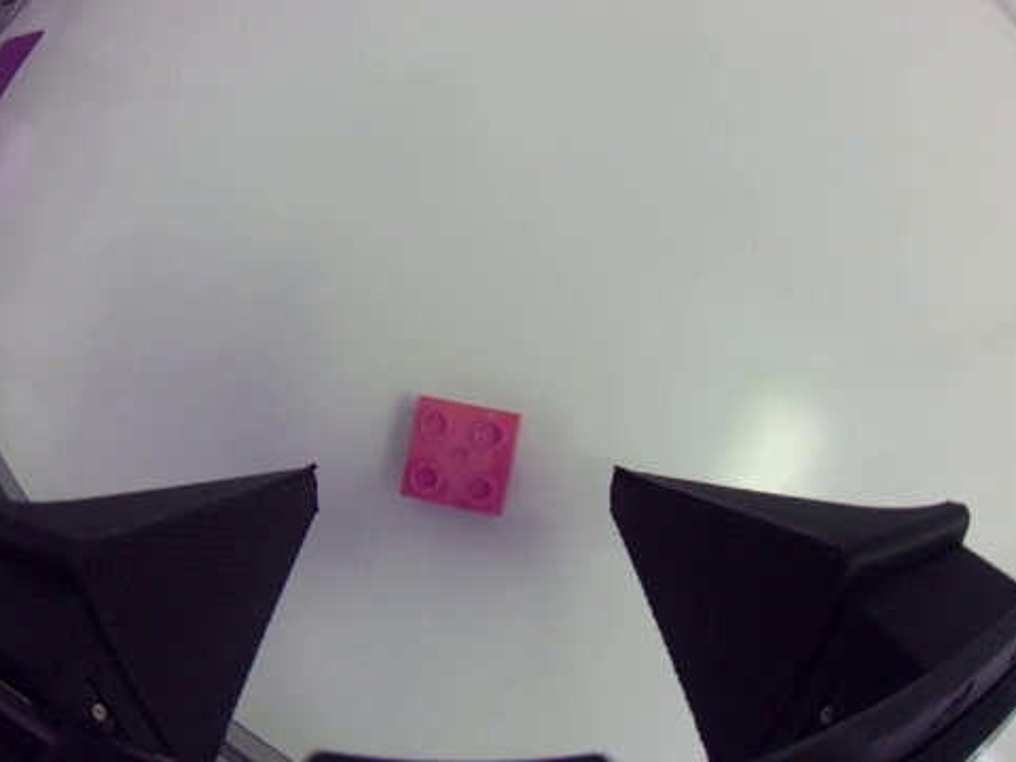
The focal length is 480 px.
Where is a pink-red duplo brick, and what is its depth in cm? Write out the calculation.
Pixel: (460, 454)
Edge pixels: (410, 446), (512, 465)
Size in the image = sqrt((512 - 410)^2 + (465 - 446)^2) = 104 px
True size: about 3.0 cm
Distance = focal length * true size / size in the image = 480 * 3.0 / 104 = 13.8 cm
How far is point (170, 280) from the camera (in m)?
0.19
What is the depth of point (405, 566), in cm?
15.6
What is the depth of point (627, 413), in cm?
15.4
